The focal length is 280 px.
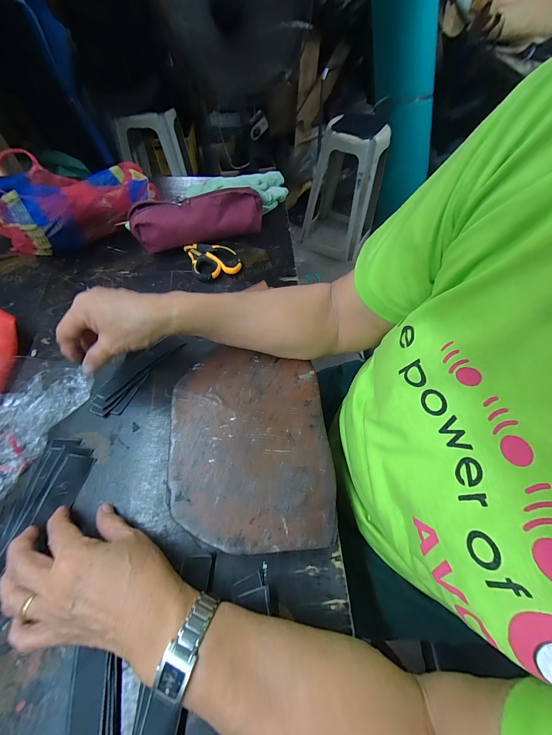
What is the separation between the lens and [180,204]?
0.462 metres

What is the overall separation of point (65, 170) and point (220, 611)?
2.154 metres

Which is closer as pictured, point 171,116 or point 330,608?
point 330,608

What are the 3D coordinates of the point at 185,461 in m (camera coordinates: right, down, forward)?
(-0.096, 0.100, 0.296)

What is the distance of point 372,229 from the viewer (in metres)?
1.592

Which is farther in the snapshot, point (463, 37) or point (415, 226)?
point (463, 37)

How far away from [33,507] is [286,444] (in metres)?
0.257

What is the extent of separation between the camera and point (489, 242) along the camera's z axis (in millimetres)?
171

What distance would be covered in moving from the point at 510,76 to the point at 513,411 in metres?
1.788

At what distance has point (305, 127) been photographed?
1.511 meters

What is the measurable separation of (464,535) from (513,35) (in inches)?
69.86

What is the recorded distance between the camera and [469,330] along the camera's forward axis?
18.3cm

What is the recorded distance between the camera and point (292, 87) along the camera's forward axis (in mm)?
1331

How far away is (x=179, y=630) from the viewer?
0.195 m

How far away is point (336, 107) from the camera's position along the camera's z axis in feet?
4.773

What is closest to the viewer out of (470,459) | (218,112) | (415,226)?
(470,459)

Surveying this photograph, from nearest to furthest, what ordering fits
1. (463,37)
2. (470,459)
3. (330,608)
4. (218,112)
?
(470,459), (330,608), (463,37), (218,112)

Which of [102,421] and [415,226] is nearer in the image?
[415,226]

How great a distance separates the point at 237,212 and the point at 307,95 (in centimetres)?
136.5

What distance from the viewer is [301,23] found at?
1.271m

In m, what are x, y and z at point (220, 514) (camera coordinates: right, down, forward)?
(-0.054, 0.143, 0.271)

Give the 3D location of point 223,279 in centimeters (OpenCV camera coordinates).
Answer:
(-8.7, -14.6, 46.4)

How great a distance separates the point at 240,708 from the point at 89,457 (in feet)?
0.838
